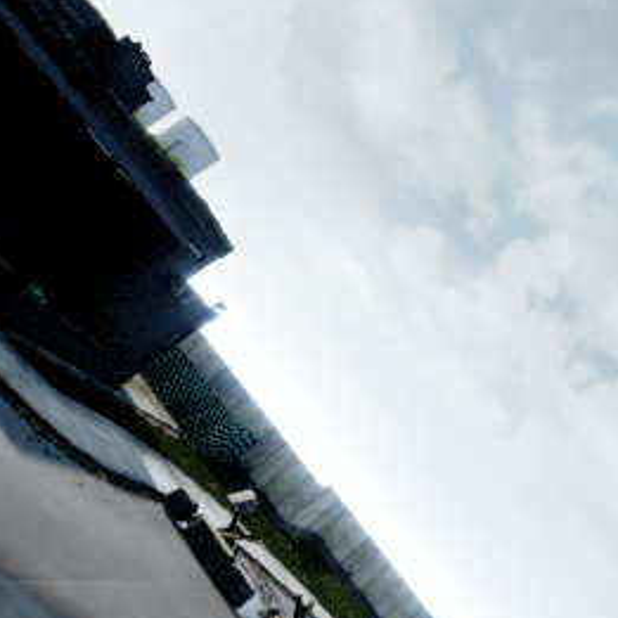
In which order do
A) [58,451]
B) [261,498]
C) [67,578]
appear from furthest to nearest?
[261,498], [58,451], [67,578]

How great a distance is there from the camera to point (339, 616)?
41.8 m

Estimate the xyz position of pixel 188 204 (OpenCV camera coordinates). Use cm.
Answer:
(-406, -369, 2817)

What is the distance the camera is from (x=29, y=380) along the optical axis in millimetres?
22674

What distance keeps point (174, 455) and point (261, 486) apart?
12429mm

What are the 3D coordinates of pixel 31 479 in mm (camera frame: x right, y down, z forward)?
(-5908, 3778, 17960)

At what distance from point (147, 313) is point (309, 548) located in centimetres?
2562

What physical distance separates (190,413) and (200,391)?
1.18m

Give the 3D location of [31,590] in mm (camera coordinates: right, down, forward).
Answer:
(-4643, 4897, 14102)

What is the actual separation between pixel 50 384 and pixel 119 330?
21.6ft

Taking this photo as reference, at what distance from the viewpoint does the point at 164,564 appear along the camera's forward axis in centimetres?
2179

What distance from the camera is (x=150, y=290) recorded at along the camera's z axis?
30.3 meters

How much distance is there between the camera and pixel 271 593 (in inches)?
1237

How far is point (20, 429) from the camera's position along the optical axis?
19.7m

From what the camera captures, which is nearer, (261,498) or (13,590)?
(13,590)

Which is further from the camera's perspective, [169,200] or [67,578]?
[169,200]

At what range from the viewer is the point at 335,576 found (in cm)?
5184

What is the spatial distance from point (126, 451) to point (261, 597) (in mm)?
7991

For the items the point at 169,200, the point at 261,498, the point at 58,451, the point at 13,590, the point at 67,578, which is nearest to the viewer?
the point at 13,590

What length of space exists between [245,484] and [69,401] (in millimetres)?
22089

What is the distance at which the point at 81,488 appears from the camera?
2041 centimetres

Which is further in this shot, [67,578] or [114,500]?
[114,500]

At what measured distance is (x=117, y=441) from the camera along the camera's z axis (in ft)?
86.4
